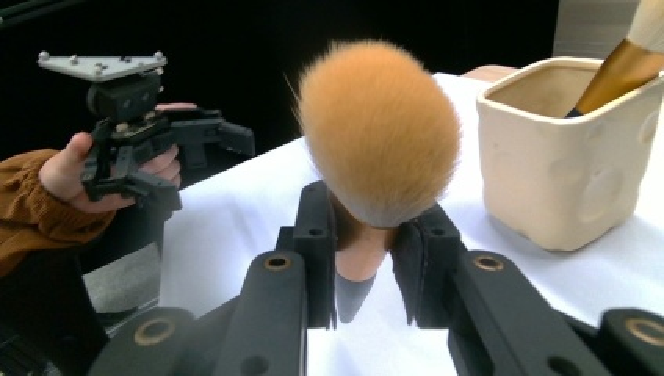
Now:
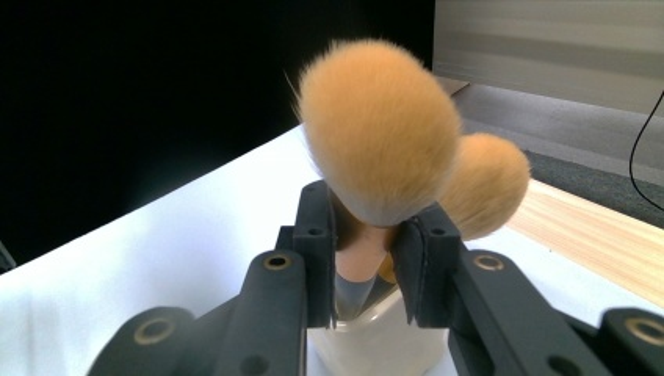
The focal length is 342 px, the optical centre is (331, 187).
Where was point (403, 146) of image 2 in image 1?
moved
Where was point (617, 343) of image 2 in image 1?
on the gripper
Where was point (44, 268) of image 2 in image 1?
[229, 179]
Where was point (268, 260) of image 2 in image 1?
on the gripper
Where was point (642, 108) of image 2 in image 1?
out of view
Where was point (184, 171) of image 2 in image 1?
hidden
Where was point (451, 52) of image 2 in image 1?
[576, 28]
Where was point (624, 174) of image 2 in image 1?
out of view
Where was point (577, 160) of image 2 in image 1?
out of view
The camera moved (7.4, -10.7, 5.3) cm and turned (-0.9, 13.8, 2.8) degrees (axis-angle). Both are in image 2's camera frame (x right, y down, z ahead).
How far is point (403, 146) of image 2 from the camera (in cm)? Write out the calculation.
Same point in image 1: it moved, so can't triangulate
Depth by eye ~ 6.3 cm
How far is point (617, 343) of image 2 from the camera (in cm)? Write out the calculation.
Same point in image 1: it moves with the camera, so can't triangulate
Depth by eye ~ 5.3 cm
